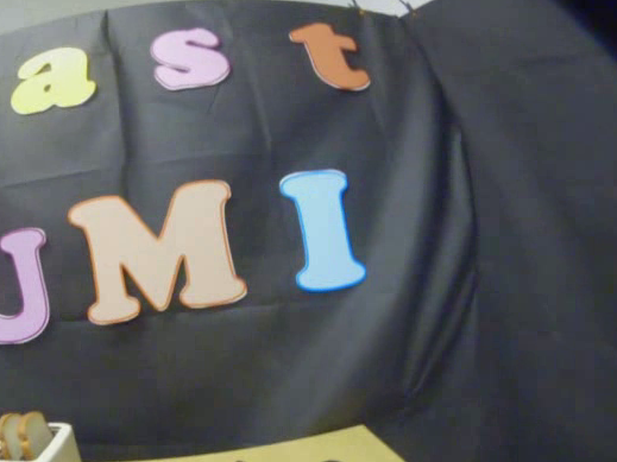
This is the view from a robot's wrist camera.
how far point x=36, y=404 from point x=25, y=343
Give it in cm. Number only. 17.6
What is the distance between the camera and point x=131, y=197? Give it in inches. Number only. 30.8
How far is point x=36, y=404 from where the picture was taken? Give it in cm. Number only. 63.8
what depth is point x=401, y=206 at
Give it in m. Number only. 0.957
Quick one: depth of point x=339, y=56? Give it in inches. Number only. 39.9
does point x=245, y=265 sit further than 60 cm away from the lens yes
